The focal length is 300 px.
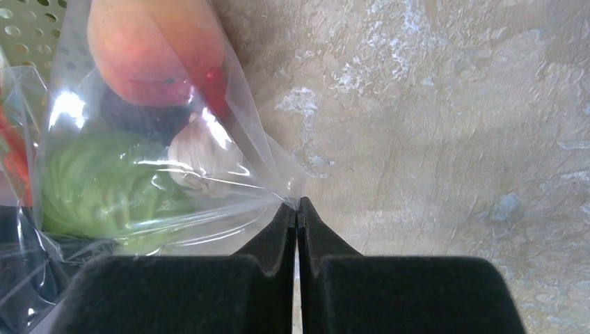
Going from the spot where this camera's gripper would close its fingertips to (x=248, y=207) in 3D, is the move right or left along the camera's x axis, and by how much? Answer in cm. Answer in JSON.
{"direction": "left", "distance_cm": 3.4}

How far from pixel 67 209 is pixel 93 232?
24 millimetres

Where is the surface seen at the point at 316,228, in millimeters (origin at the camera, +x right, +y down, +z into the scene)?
(5, 19, 101)

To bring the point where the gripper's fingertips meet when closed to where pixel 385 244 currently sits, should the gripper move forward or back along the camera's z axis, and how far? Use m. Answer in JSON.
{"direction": "forward", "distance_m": 0.035}

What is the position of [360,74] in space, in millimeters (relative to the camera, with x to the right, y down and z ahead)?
(32, -52, 162)

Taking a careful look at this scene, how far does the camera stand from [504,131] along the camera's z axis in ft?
0.432

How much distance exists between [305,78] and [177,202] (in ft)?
0.385

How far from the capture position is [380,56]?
15.2 cm

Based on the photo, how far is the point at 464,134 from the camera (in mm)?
141

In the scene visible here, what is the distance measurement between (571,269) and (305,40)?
174 millimetres

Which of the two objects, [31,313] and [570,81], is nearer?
[570,81]

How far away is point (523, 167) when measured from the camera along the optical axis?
0.132m

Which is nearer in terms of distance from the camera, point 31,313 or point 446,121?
point 446,121

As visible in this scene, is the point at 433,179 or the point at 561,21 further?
the point at 433,179

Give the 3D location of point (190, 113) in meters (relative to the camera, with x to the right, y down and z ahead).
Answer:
(-0.073, -0.038, 0.200)

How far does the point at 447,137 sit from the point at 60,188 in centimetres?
24.2

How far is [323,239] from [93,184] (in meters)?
0.183

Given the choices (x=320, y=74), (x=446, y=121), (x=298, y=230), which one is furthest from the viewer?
(x=320, y=74)

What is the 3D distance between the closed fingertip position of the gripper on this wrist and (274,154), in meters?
0.072

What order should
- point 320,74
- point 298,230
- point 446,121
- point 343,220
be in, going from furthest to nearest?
1. point 343,220
2. point 320,74
3. point 446,121
4. point 298,230

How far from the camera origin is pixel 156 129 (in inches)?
8.07

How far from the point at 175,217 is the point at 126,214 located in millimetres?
31

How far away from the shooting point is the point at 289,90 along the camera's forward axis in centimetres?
19.0

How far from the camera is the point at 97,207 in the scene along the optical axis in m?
0.198

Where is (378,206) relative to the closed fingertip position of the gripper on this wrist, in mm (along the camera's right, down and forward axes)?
(48, 5, 30)

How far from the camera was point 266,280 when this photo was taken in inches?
1.67

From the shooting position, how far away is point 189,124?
20.1cm
